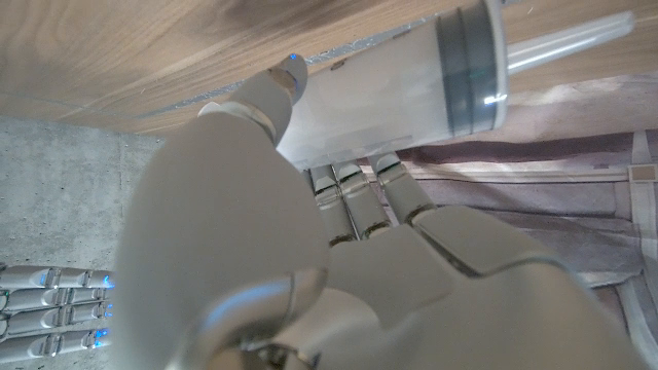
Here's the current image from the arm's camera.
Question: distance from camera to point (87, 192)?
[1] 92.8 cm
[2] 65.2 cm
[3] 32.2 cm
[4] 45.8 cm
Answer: [2]

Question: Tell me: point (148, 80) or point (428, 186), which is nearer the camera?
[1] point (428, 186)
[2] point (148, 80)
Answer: [2]

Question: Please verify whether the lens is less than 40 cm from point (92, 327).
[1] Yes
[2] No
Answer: [1]

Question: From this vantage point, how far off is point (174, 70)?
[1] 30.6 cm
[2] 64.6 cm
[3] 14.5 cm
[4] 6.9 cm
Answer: [1]

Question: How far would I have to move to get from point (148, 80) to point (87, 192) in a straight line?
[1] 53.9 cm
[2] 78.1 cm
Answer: [1]

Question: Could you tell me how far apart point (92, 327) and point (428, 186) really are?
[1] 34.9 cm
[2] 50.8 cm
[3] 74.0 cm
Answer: [2]

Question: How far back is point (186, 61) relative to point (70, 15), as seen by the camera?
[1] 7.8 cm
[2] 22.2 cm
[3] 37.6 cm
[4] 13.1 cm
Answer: [1]

